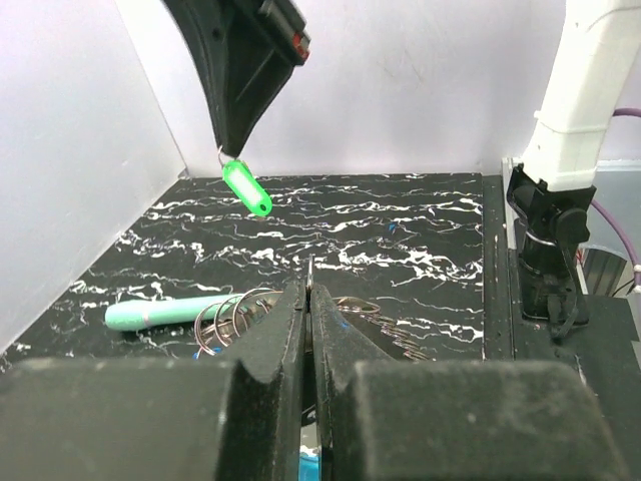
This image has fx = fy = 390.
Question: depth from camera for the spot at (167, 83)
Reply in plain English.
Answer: That's 867 mm.

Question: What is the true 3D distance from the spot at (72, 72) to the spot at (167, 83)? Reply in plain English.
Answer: approx 201 mm

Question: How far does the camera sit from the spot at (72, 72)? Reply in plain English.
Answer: Estimated at 709 mm.

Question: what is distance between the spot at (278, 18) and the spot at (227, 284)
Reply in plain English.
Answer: 453 mm

